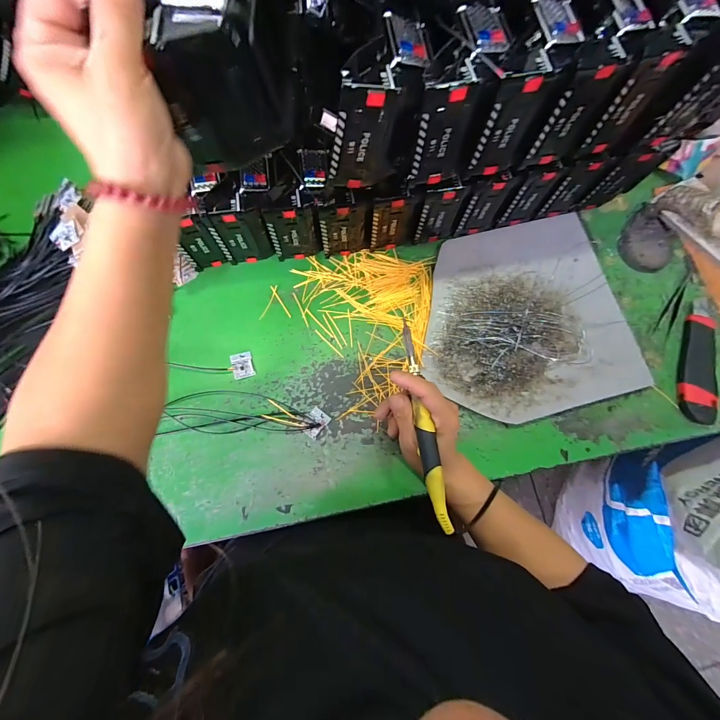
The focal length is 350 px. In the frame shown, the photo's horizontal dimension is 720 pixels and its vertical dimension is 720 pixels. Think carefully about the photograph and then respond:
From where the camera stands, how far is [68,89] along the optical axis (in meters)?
0.187

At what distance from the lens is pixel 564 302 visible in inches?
18.28

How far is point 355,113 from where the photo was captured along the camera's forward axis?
0.268m

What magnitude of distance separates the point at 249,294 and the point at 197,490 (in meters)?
0.251

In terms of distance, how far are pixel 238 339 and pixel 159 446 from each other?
157 mm

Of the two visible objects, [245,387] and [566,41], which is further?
[245,387]

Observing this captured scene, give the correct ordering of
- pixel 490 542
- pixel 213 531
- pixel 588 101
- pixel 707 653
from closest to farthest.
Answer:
pixel 588 101
pixel 490 542
pixel 213 531
pixel 707 653

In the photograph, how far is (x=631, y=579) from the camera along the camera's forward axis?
2.441ft

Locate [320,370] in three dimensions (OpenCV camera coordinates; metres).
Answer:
(-0.050, 0.013, 0.443)

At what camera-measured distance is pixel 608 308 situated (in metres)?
0.461

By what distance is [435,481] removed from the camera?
1.063 ft

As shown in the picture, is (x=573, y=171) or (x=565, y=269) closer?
(x=573, y=171)

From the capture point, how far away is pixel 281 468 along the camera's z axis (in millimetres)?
414

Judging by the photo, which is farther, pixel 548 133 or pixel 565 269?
pixel 565 269

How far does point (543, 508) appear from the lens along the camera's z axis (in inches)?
42.20

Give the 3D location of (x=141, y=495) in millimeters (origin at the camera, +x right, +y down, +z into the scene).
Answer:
(-160, 99, 255)

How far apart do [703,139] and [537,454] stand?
0.499m

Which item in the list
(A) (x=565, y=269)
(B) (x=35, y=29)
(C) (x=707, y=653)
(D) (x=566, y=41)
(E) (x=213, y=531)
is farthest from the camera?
(C) (x=707, y=653)

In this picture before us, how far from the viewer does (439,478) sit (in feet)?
1.063

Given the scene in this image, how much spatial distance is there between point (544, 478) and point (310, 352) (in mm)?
1022

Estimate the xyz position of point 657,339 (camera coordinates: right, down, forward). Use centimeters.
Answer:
(39.6, -2.7, 46.2)

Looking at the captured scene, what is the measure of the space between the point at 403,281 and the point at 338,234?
0.365 feet

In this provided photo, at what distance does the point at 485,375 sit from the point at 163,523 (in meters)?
0.370
